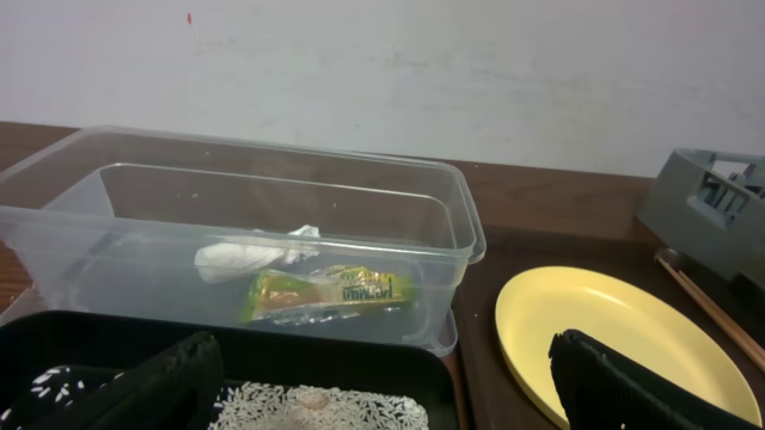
Input: Does the end effector need a leftward or rightward shift to align with the black tray at [60, 339]?
Output: left
Input: How far must the jaws travel forward to reach the level of the plate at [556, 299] in millimetres? No need to be exact.
Output: 218 millimetres
Input: To get my fingers lined up with the white tissue, which way and how far do I move sideways in millimetres? No need to be exact.
Output: left 102 millimetres
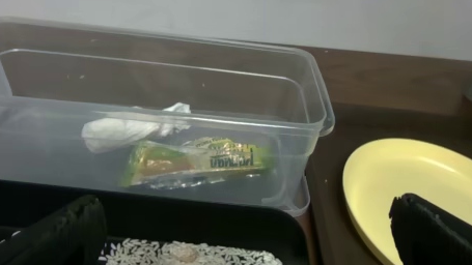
Input: Does the end effector need a leftward or rightward shift to align with the plate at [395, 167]?
Output: right
Input: How far must the jaws travel forward to reach the level of the plate in millimetres? No need to be exact.
Output: 218 millimetres
Input: To get my fingers lined up with the white tissue, which way and how far do I move sideways in millimetres? No need to be exact.
Output: left 102 millimetres
